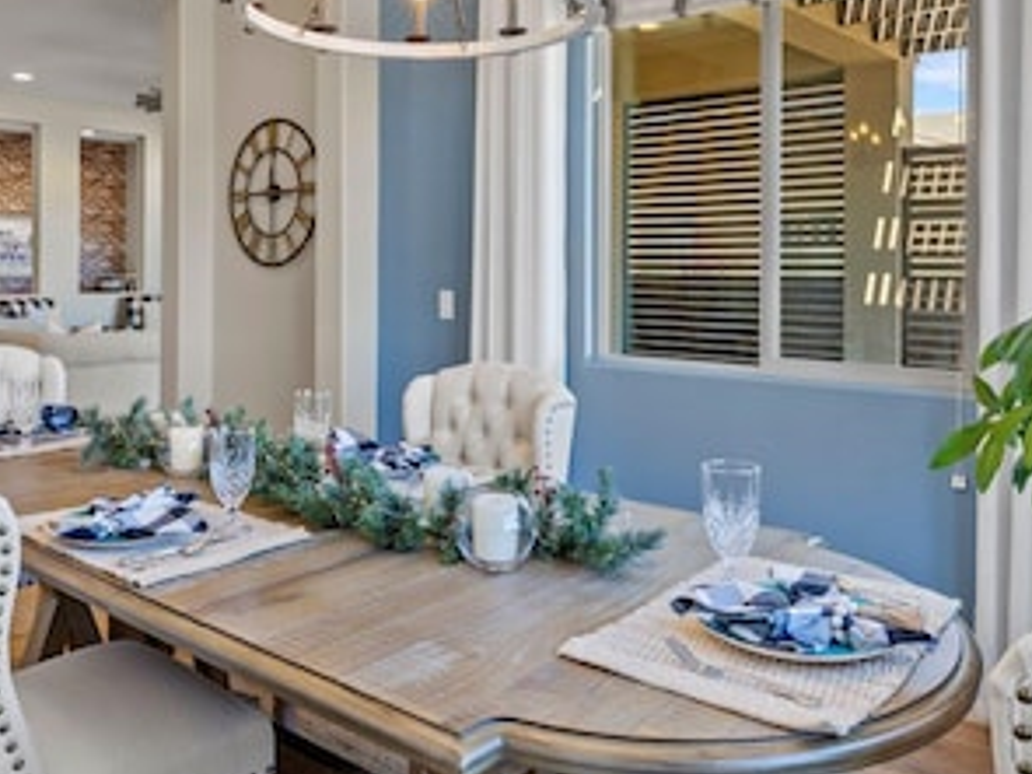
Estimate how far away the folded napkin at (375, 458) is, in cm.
232.1
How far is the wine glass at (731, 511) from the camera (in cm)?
163.8
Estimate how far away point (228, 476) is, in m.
1.959
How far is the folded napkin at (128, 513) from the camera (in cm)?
191.7
